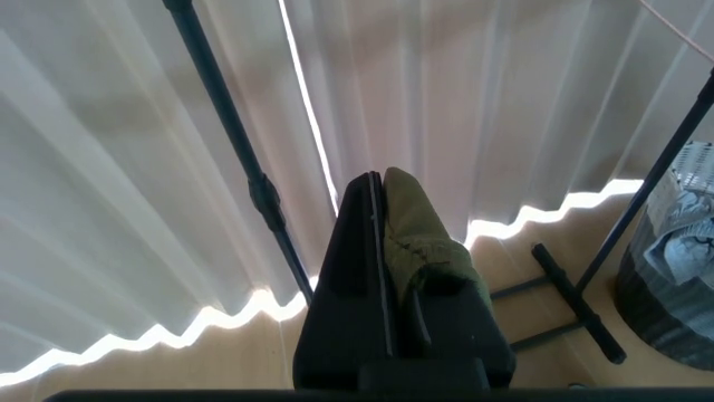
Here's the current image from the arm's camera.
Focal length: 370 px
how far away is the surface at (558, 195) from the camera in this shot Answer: Approximately 47.5in.
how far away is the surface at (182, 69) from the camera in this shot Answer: Approximately 24.1in.
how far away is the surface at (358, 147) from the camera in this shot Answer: Approximately 33.3in.
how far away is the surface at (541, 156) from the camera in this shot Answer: Approximately 40.7in.
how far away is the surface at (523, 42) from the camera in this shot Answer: Approximately 30.1in.
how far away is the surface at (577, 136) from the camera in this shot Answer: Approximately 40.0in.
